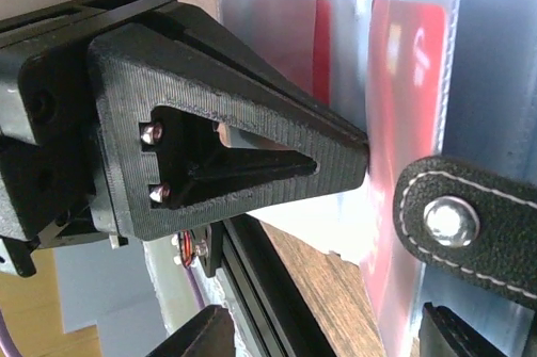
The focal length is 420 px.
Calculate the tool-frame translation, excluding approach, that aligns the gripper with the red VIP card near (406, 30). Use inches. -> 0.6 right, 2.5 up
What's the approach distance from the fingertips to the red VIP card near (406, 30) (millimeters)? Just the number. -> 21
